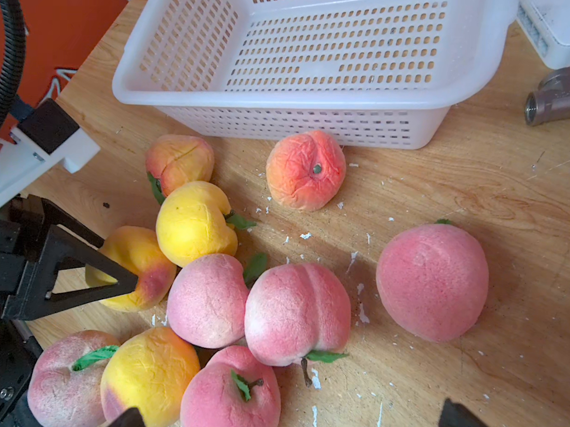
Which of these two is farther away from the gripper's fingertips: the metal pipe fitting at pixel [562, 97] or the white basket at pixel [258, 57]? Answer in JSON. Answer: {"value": "white basket"}
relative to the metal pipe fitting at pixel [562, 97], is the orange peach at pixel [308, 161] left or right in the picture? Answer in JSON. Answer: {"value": "left"}
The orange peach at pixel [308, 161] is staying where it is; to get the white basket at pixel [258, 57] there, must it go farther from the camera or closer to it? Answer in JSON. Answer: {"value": "closer"}
